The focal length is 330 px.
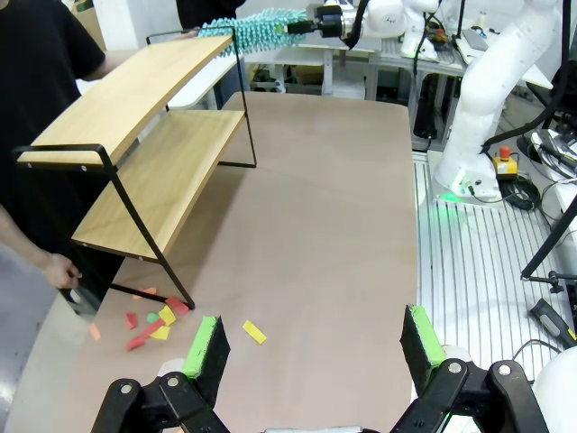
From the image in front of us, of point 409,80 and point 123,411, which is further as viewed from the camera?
point 409,80

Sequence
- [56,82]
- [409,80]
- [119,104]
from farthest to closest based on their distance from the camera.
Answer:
[409,80], [56,82], [119,104]

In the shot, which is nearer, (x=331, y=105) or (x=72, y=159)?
(x=72, y=159)

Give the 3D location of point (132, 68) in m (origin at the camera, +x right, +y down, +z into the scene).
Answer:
(-0.285, -0.275, 0.493)

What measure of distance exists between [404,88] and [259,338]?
236.9 cm

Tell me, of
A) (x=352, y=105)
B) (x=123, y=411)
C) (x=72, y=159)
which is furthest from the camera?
(x=352, y=105)

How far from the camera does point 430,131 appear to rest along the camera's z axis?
6.859 feet

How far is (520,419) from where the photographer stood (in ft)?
0.20

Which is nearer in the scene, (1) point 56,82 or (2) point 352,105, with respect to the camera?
(1) point 56,82

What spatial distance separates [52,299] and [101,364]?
4.544ft

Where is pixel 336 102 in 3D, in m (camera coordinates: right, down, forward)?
(0.146, -0.393, 1.022)

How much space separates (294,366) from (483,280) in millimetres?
538

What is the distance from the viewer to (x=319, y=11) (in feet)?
2.34

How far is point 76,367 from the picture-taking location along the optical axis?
47.9 centimetres

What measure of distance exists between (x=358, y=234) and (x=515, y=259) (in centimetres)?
48.9

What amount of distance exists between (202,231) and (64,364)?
124.5cm

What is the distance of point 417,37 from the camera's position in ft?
5.61

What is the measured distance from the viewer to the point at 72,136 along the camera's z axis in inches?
13.95

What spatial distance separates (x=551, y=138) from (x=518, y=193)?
29.6 cm

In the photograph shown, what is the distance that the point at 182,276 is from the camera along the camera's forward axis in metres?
0.61

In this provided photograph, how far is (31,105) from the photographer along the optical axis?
49.4 cm

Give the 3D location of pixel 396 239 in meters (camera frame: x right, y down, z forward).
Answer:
(0.214, 0.036, 0.650)

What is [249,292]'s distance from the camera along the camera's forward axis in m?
0.58
